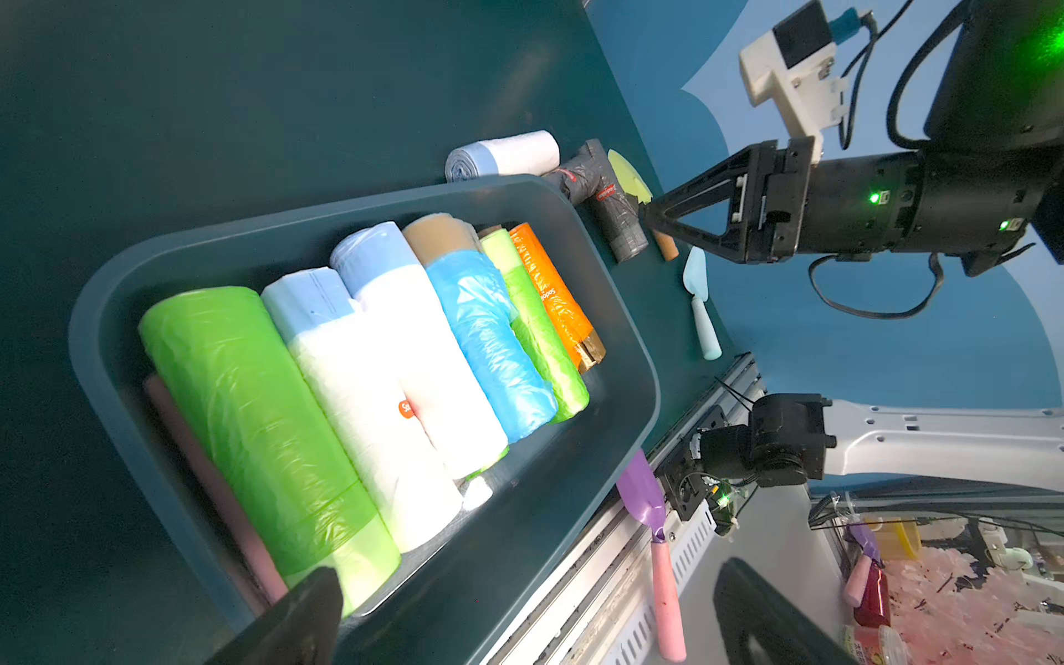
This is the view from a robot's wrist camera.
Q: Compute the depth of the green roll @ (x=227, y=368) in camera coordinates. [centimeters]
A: 15.4 centimeters.
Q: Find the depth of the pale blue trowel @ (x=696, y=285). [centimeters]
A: 62.6 centimeters.
